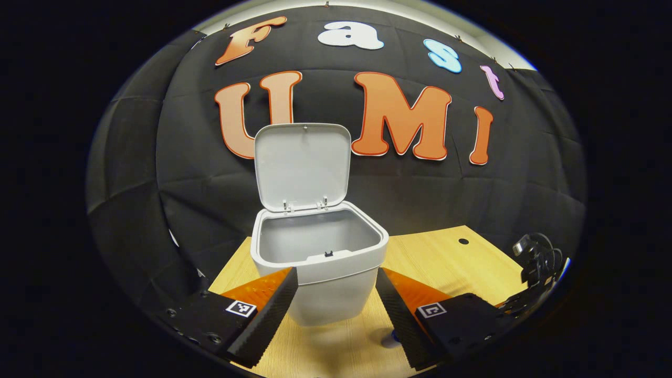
How far back from the lens is the spot at pixel (460,198)? Answer in a sentence.
The spot at pixel (460,198) sits about 0.636 metres away.

So how far is the spot at pixel (230,150) from the spot at pixel (460,198)? Answer in a sentence.
My estimate is 0.985 metres.

Of the spot at pixel (278,229) and the spot at pixel (230,150), which lies nearer to the camera? Answer in a sentence.
The spot at pixel (278,229) sits closer.

What's the camera-distance offset of the spot at pixel (448,171) beyond the spot at pixel (200,177)? Tell me briefly.
About 0.082 metres further away.

